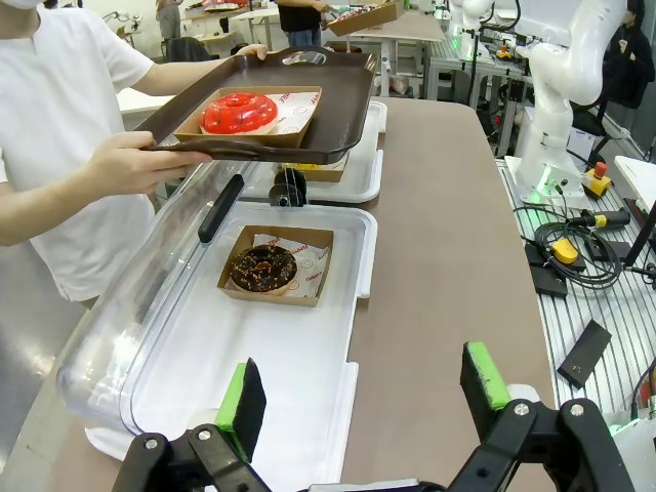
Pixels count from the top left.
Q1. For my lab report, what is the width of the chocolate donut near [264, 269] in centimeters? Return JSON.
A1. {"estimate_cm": 9.3}

